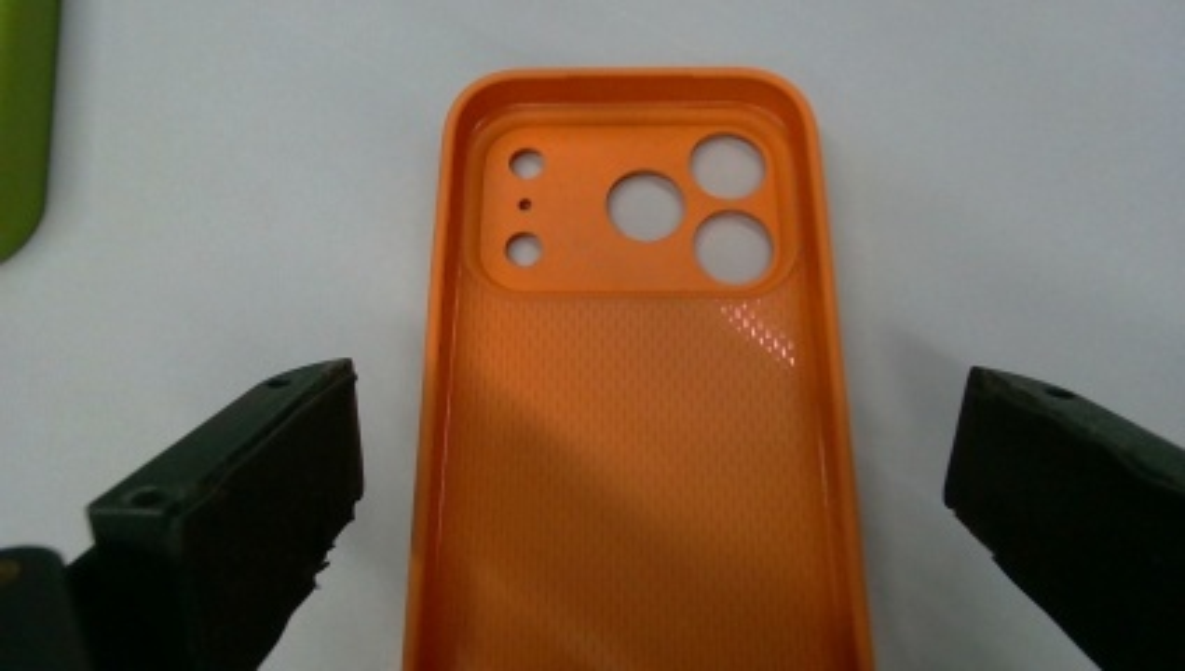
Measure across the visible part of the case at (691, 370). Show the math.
Real span ≈ 7.7 cm
Edges: (426, 370), (842, 370)
Apparent span = 842 − 426 = 416 px
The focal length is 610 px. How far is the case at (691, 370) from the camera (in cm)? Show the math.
Depth = focal length × real span / apparent span = 610 × 7.7 / 416 = 11.3 cm
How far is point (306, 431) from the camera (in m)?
0.073
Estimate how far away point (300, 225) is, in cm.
13.0
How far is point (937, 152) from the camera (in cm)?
12.9
